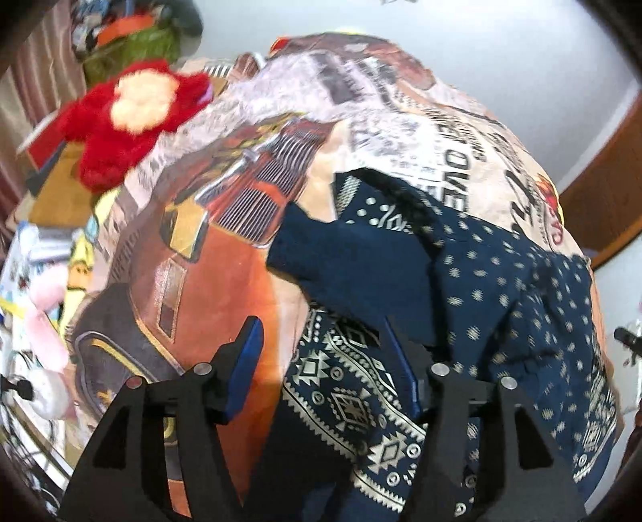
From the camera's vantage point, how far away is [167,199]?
15.6 cm

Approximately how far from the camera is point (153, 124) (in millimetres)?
251

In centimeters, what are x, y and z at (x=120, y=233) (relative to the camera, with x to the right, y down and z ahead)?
(-15.2, -1.9, 13.8)

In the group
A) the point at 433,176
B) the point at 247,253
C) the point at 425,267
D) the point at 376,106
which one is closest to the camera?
the point at 247,253

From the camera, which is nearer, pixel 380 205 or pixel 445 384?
pixel 445 384

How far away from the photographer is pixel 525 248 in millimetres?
216

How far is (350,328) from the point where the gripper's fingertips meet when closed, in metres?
0.087

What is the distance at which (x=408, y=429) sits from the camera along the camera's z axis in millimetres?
147

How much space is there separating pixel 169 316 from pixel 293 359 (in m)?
0.100

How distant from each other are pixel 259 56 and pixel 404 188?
0.744m

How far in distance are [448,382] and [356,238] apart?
16.9 centimetres

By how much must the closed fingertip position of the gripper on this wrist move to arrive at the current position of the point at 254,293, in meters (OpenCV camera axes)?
(-0.049, -0.009, 0.044)

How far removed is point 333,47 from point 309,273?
21.65 inches

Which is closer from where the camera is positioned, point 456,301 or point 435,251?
point 456,301

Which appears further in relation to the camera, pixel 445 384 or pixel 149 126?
pixel 149 126

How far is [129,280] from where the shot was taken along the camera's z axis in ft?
0.420

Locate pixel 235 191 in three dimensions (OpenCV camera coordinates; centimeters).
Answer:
(-6.9, -5.3, 18.4)

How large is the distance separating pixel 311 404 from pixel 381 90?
0.528 metres

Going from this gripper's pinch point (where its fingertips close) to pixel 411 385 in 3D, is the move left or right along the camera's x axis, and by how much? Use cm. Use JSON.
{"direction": "right", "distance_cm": 2.9}

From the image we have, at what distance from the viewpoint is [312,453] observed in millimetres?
144

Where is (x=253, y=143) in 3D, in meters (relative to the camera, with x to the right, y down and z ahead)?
(-0.069, -0.115, 0.222)

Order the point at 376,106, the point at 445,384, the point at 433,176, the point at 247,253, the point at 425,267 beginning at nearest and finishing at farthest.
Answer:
the point at 445,384, the point at 247,253, the point at 425,267, the point at 433,176, the point at 376,106

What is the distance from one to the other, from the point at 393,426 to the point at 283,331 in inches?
4.55

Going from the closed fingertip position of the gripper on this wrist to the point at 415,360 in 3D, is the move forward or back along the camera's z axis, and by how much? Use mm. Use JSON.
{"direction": "back", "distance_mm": 52}

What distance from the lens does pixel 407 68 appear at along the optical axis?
0.459 metres

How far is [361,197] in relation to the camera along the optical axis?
26.4 cm

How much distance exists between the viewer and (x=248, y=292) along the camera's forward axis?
6.73 inches
